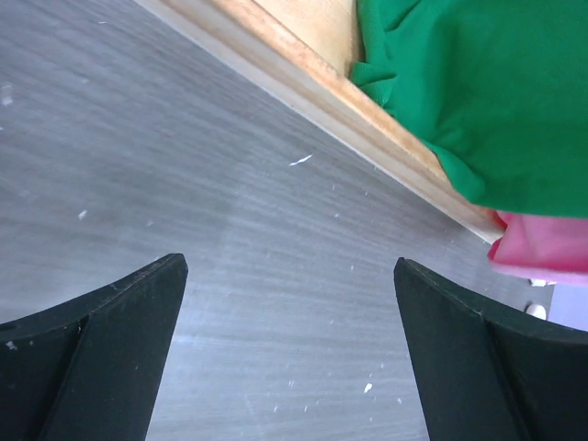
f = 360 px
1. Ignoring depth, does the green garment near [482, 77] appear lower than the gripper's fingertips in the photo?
No
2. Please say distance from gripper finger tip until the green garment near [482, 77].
Roughly 26.6 centimeters
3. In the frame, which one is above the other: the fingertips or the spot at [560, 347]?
The fingertips
